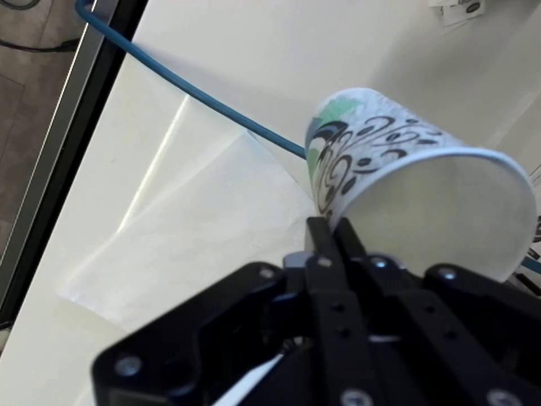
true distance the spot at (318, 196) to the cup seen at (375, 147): 4cm
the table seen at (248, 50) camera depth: 37cm
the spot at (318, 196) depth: 19cm
